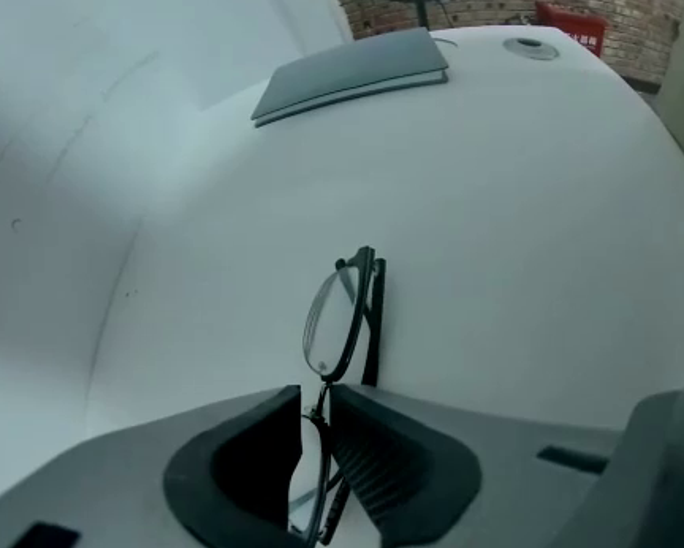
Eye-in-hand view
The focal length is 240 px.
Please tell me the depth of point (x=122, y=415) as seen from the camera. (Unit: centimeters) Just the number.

15.8

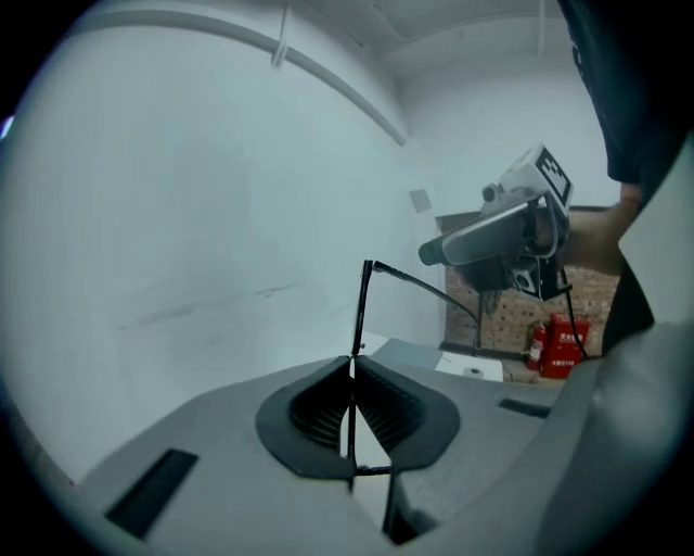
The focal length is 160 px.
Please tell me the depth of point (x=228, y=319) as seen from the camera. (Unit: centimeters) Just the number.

38.2

